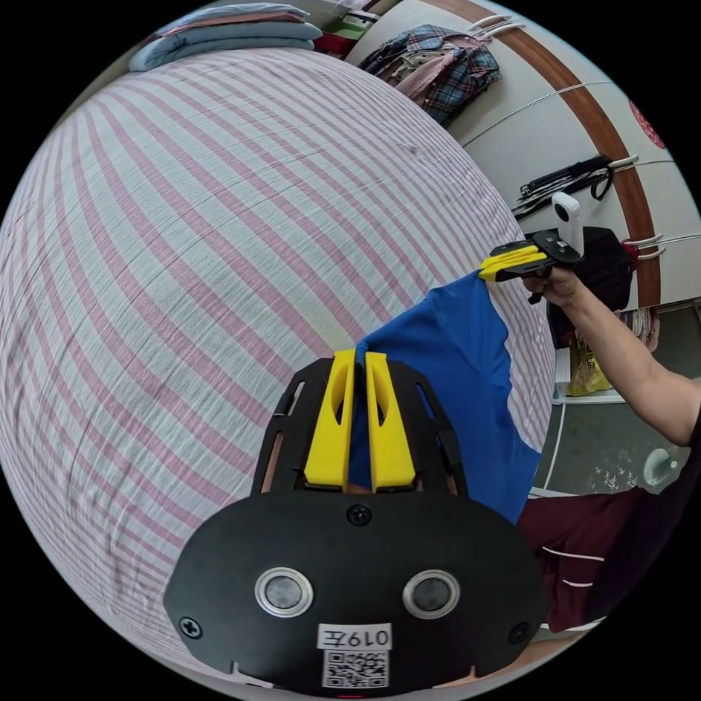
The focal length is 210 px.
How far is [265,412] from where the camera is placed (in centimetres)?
15.2

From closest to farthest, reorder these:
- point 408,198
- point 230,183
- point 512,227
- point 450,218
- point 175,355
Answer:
point 175,355
point 230,183
point 408,198
point 450,218
point 512,227

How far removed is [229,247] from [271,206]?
6.3 centimetres

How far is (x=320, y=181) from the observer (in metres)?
0.196

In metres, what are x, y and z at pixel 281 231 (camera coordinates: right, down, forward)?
(-0.065, -0.111, 0.172)

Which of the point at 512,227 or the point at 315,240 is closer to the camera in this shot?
the point at 315,240

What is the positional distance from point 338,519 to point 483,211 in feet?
2.113

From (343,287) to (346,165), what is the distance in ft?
0.627

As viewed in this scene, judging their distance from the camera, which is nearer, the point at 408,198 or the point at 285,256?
the point at 285,256

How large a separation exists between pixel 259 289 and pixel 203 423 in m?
0.115

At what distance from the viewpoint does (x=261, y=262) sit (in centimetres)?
16.1

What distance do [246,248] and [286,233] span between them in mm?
41

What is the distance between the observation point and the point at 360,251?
0.690 feet

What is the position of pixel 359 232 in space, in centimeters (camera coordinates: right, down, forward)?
(1.0, -13.2, 21.2)

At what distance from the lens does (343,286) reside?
0.645 ft

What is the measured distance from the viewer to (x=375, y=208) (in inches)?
9.03

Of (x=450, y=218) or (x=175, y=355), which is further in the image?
(x=450, y=218)

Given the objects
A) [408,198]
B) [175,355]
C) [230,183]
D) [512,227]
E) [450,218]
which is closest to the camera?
[175,355]

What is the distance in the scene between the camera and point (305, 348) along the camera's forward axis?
17.5cm

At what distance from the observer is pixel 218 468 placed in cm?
12.7

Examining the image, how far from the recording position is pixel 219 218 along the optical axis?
0.146m

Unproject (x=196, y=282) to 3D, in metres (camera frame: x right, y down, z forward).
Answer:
(-0.123, -0.055, 0.135)

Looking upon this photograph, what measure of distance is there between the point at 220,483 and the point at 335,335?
0.528 feet
